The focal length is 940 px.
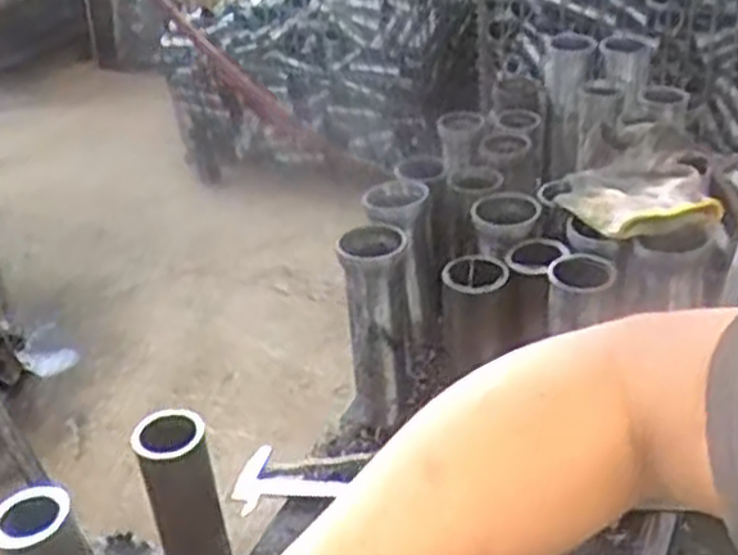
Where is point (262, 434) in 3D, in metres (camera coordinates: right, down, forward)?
(-0.235, 0.347, 2.063)

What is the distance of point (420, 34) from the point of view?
7.878 feet

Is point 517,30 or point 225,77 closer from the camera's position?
point 517,30

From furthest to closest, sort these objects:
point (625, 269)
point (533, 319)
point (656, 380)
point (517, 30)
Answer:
point (517, 30) > point (533, 319) > point (625, 269) > point (656, 380)

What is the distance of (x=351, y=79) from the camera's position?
8.248 feet

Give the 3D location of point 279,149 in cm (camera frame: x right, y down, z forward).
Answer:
(-26.4, -37.5, 278.4)

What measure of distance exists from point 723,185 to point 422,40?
5.418 feet

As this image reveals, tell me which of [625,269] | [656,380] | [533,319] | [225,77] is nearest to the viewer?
[656,380]

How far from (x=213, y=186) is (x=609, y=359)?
263.4 centimetres

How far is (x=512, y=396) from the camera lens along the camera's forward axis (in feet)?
1.24

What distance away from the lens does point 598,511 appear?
383 millimetres

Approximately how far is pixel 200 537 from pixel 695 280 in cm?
39.7

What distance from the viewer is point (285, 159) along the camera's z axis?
111.07 inches

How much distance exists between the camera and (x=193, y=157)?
2854 mm

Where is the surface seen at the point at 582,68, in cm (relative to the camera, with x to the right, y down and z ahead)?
(24.3, -23.8, 108.4)

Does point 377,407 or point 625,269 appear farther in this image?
point 377,407

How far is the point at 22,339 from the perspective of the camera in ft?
7.41

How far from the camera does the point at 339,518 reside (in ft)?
1.25

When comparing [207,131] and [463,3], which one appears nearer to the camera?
[463,3]

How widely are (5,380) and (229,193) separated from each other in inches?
37.47

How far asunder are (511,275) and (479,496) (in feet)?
1.28

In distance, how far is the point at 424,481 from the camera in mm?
377

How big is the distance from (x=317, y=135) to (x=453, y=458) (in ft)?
7.81
